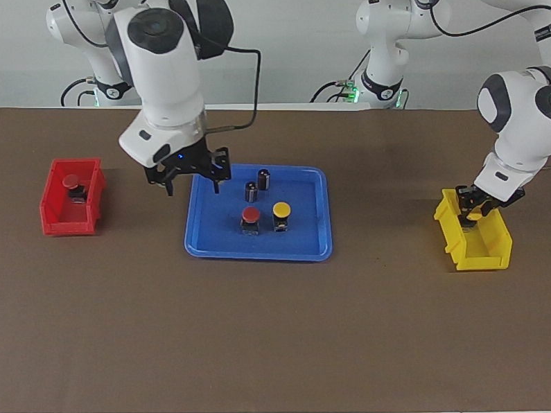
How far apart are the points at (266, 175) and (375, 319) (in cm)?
41.3
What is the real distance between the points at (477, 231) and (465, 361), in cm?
31.4
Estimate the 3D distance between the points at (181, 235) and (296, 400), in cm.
42.2
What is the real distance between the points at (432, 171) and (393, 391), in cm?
57.2
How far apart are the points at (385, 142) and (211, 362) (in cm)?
73.2
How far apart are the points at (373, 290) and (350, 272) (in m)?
0.060
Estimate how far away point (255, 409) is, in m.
0.785
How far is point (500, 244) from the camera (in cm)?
94.6
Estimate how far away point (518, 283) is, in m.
0.944
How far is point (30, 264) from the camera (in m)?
0.949
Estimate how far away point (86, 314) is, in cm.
88.5
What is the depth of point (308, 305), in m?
0.904
